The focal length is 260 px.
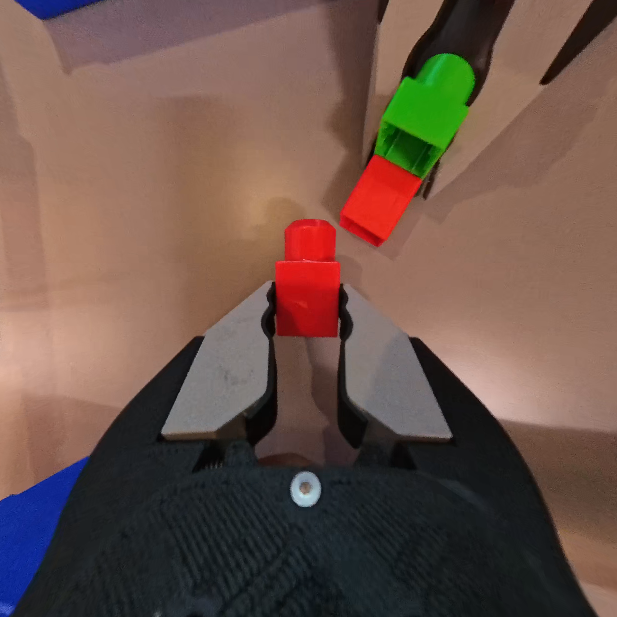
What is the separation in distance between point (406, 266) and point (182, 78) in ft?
0.690

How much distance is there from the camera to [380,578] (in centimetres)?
4.0

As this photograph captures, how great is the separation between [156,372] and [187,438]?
0.588ft

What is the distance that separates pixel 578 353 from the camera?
16.9 centimetres

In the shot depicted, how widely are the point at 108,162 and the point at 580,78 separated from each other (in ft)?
1.057

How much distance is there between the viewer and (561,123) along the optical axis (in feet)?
0.522

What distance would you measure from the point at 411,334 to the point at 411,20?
165 mm

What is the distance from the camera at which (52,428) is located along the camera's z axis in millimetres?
230

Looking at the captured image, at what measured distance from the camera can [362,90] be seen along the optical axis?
17.2 cm

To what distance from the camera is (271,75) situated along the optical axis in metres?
0.179

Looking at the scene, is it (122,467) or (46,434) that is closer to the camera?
(122,467)

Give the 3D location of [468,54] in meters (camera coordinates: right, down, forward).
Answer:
(0.100, -0.158, 0.162)

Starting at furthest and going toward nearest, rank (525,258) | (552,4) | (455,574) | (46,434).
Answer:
(46,434) → (525,258) → (552,4) → (455,574)

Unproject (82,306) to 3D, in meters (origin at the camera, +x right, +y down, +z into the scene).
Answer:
(-0.188, -0.001, 0.215)

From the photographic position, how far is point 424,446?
0.201ft

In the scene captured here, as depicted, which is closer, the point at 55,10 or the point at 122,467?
the point at 122,467

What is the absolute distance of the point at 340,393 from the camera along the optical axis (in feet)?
0.242
